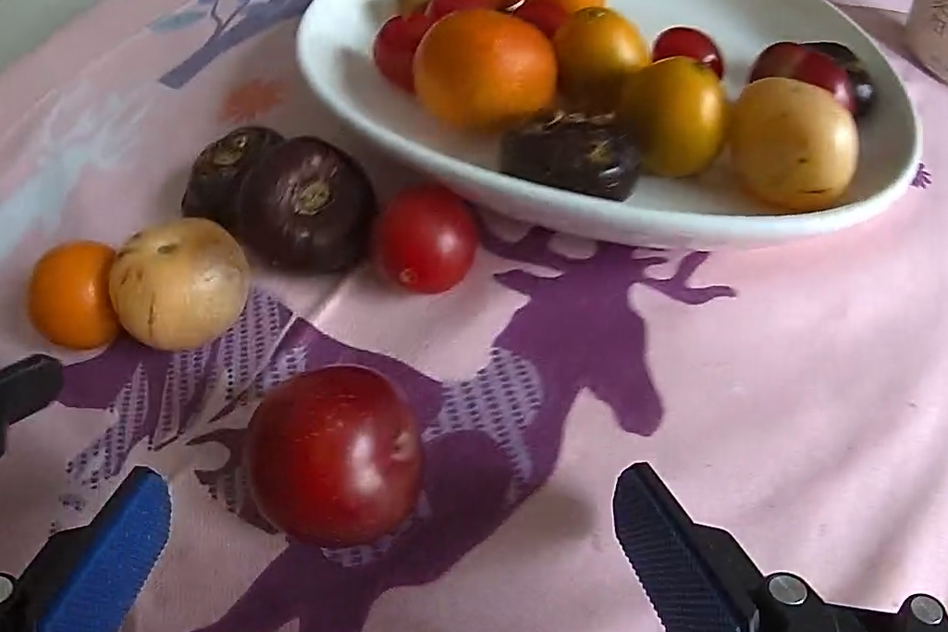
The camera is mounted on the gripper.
Input: Would denying that the tan streaked fruit located at (179, 284) is to the right of the red plum be a mistake?
Options: yes | no
Output: no
Input: If the wrist turned the camera toward the tan streaked fruit located at (179, 284), would it be turning left or right?
Options: right | left
Output: left
